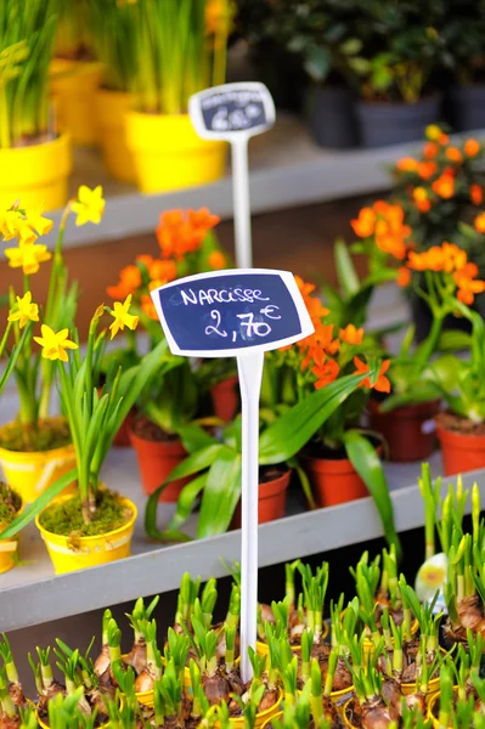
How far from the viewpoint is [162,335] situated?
208 centimetres

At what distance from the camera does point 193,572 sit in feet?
6.22

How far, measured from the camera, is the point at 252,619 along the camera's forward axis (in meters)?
1.59

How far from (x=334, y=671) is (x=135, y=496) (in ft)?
2.20

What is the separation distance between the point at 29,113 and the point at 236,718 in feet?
4.53

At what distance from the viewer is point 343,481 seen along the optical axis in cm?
203

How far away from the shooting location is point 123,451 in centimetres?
237

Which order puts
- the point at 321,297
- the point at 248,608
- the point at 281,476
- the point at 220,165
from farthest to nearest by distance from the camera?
the point at 321,297, the point at 220,165, the point at 281,476, the point at 248,608

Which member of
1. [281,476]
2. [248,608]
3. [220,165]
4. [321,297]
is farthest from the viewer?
[321,297]

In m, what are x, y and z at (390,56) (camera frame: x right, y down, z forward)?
(0.36, -0.75, 2.70)

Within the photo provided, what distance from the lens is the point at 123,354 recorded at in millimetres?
2111

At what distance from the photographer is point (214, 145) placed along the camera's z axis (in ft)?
8.33

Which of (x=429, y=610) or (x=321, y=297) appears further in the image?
(x=321, y=297)

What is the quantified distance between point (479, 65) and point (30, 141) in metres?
1.27

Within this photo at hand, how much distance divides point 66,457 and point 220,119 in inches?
27.7

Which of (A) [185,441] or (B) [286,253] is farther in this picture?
(B) [286,253]

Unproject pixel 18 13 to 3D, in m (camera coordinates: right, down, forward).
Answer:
(-0.42, -0.67, 2.10)

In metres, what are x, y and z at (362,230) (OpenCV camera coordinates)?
(0.24, -0.27, 2.20)

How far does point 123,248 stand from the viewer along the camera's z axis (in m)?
3.04

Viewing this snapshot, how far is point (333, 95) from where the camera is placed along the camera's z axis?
9.31 ft

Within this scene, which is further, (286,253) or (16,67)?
(286,253)

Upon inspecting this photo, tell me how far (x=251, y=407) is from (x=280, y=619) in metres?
0.32

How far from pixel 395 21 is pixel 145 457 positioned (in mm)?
1274
